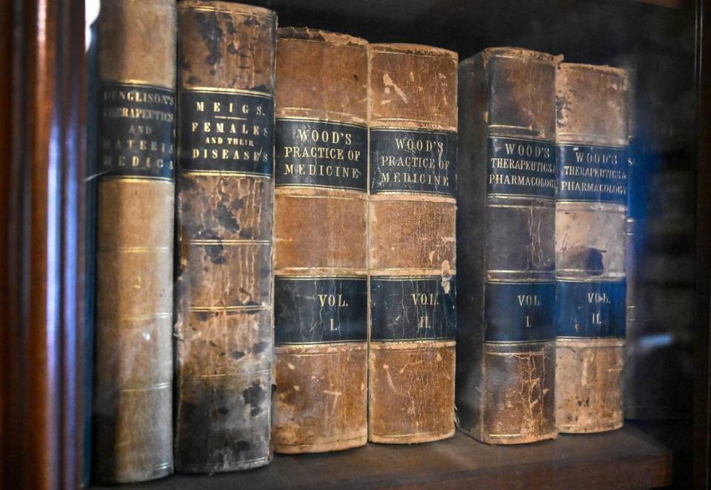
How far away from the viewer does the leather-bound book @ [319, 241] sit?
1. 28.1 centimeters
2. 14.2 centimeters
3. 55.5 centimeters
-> 3.
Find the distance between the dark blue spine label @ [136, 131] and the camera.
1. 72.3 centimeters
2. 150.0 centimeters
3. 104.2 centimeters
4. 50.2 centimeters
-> 4.
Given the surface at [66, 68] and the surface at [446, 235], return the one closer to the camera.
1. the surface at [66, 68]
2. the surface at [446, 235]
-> 1.
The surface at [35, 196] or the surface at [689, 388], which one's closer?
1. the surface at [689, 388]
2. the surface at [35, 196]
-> 2.
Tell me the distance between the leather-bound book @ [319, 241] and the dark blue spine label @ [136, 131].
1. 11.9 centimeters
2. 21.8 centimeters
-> 1.
